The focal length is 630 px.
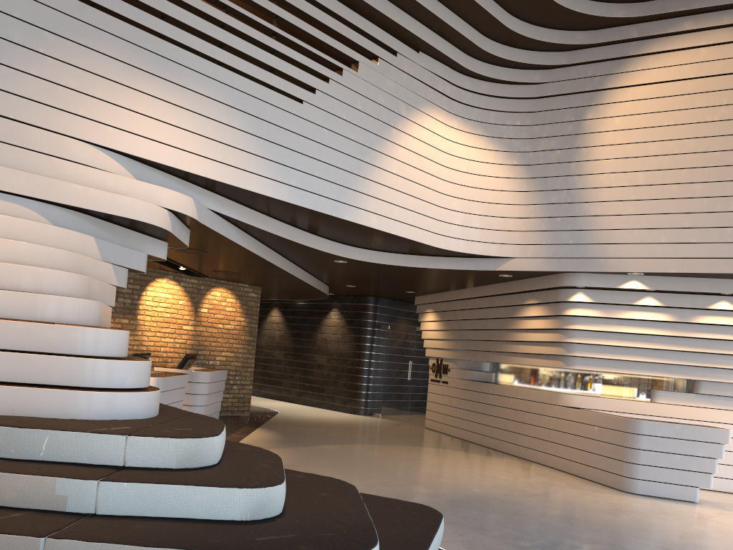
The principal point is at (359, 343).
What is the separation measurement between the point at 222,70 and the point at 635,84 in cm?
519

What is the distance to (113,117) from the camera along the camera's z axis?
5.08m

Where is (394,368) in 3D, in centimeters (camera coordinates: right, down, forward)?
(79, 56, 1401)

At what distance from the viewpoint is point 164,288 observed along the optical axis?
11.0m

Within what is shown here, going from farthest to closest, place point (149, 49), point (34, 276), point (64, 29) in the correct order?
point (149, 49) → point (64, 29) → point (34, 276)

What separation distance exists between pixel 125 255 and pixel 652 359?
669 centimetres

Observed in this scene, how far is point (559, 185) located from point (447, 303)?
4.07 meters

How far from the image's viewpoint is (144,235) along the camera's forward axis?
5826 millimetres

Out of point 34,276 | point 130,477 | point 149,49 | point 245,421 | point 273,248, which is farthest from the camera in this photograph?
point 245,421

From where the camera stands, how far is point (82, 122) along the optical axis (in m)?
4.91

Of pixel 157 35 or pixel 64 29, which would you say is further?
pixel 157 35

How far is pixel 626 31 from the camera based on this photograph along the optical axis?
7826 mm

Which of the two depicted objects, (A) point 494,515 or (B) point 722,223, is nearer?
(A) point 494,515

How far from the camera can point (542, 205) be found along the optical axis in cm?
839

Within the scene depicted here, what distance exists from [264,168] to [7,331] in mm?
3214

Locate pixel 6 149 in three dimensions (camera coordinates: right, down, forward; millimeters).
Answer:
(-2533, -1394, 4536)

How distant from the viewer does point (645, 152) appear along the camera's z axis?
779 centimetres

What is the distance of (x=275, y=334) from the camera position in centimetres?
1632

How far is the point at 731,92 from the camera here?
24.1 ft

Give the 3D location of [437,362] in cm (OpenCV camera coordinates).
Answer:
(155, 39, 1256)

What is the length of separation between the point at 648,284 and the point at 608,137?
194 cm

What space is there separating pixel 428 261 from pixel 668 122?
11.2 feet
